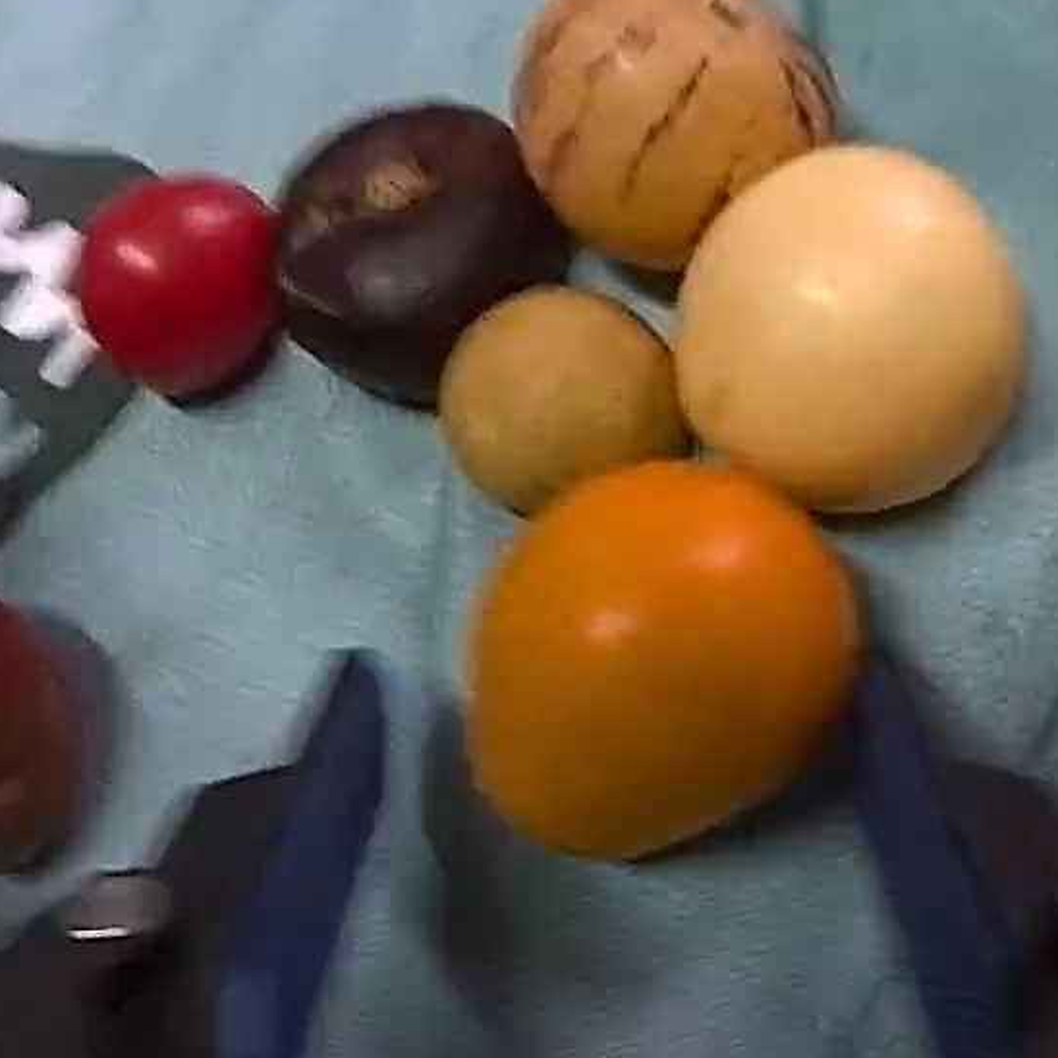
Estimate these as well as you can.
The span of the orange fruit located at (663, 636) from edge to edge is 3.7 centimeters.
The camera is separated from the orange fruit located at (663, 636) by 10.3 centimeters.
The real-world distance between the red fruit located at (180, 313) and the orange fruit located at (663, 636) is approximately 8.8 centimeters.
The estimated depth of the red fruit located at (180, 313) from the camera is 15.4 centimeters.
